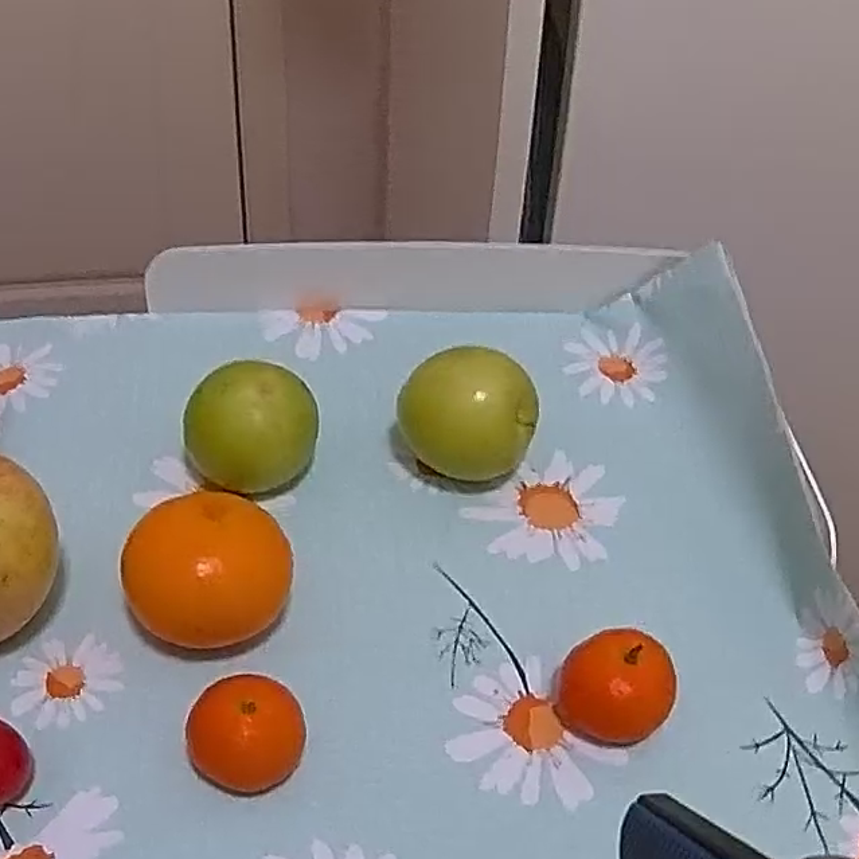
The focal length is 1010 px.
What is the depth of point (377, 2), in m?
1.125
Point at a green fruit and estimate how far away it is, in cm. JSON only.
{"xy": [469, 409], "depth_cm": 37.5}
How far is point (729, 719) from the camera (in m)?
0.328
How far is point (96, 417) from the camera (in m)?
0.436
